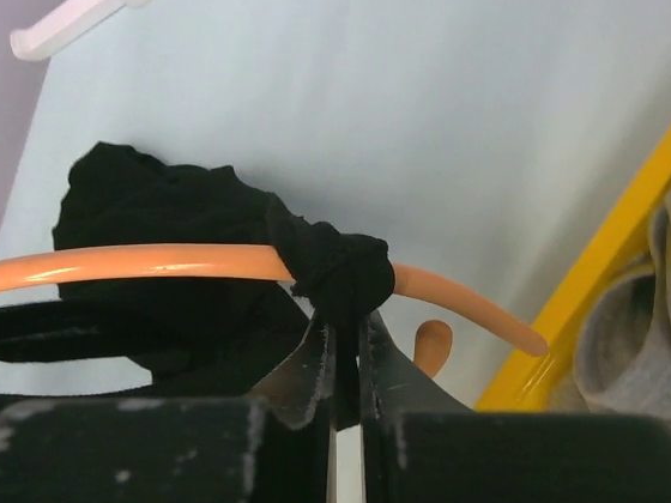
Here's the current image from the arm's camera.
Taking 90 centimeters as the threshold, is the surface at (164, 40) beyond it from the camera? No.
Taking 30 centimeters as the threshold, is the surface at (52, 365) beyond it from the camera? Yes.
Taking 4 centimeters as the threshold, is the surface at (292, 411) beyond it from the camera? Yes.
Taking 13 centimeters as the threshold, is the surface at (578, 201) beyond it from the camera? Yes.
